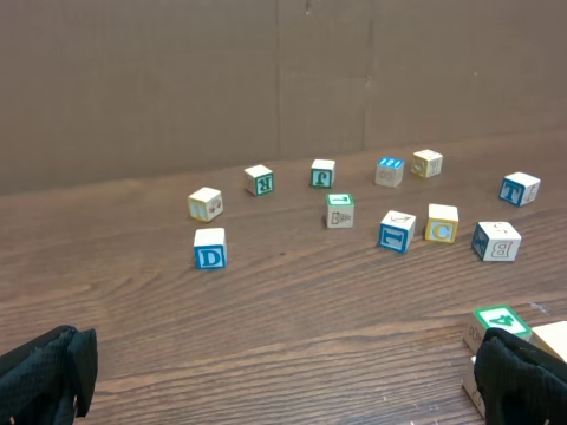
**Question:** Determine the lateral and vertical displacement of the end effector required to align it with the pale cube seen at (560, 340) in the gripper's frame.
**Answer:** Right: 198 millimeters and down: 121 millimeters

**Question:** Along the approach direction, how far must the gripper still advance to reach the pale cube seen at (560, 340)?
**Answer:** 125 millimeters

